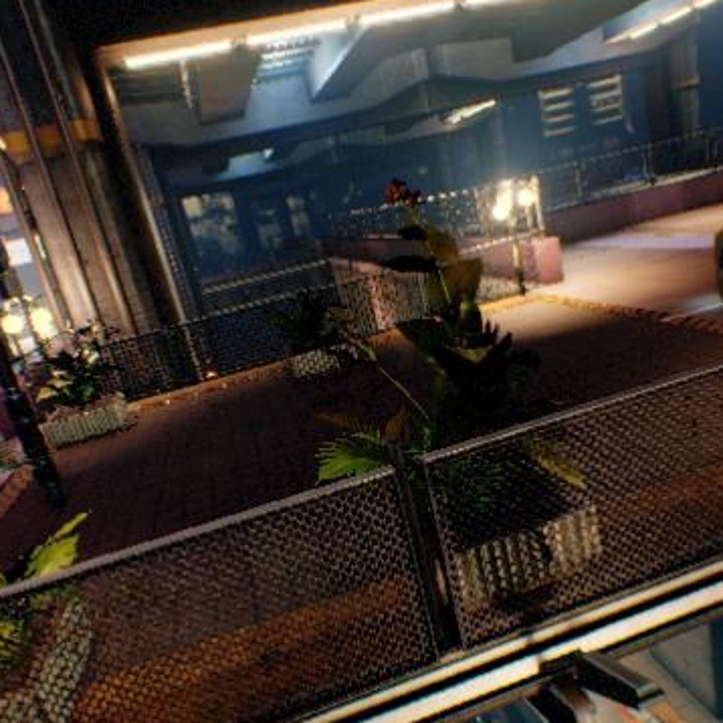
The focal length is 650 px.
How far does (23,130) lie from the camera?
1155cm

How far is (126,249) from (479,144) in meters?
57.4

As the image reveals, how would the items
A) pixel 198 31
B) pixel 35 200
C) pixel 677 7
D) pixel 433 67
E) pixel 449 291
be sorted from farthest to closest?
pixel 433 67 > pixel 677 7 > pixel 198 31 > pixel 35 200 > pixel 449 291

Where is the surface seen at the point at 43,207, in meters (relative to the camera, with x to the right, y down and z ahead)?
(-5.66, -2.71, 11.92)

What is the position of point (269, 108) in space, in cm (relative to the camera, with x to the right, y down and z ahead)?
(-444, -1231, 3274)

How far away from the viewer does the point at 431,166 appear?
78.5 m

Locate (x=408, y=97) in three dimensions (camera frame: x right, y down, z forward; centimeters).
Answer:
(262, -1399, 3558)

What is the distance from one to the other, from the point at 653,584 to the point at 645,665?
879cm

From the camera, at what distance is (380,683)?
3374 mm

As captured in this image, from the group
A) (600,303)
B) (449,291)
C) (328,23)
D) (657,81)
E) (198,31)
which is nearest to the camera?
(449,291)

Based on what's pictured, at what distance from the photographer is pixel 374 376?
9868 mm

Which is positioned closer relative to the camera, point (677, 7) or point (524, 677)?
point (524, 677)

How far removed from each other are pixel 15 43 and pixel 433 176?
70933mm

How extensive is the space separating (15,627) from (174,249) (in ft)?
105

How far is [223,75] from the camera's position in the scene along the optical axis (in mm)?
23172

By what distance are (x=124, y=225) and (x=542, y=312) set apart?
7.89m

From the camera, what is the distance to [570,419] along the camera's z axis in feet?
11.1

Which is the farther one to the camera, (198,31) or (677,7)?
(677,7)

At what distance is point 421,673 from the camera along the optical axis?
11.9ft

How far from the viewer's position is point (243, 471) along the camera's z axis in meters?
7.22

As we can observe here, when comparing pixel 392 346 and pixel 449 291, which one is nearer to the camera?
pixel 449 291

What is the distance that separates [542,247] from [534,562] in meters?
10.7

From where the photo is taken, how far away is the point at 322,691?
3.34 meters
